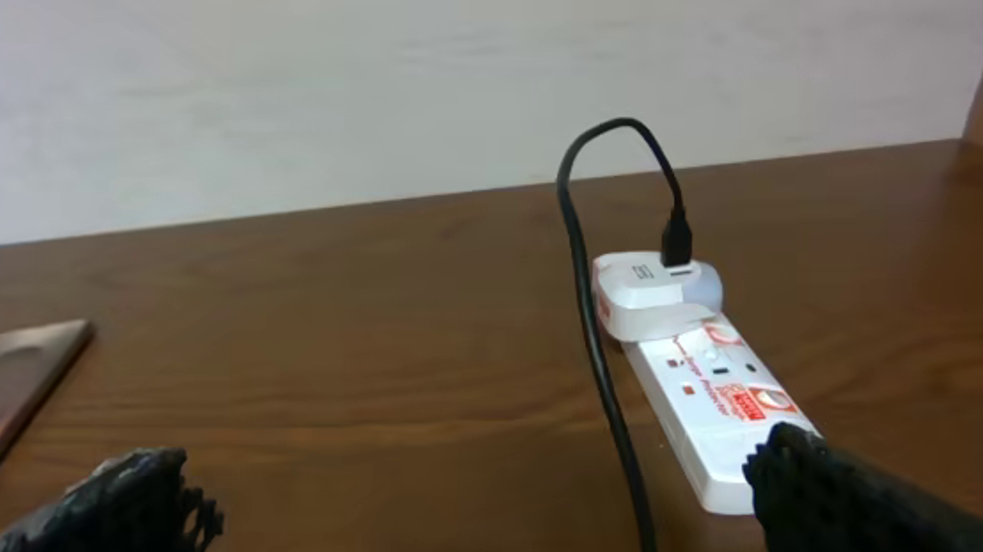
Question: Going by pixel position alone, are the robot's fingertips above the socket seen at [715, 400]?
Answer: No

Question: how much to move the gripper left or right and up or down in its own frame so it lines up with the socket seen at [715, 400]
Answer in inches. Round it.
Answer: Right 5 inches; down 4 inches

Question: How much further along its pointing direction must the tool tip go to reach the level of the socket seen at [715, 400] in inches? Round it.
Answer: 7 inches

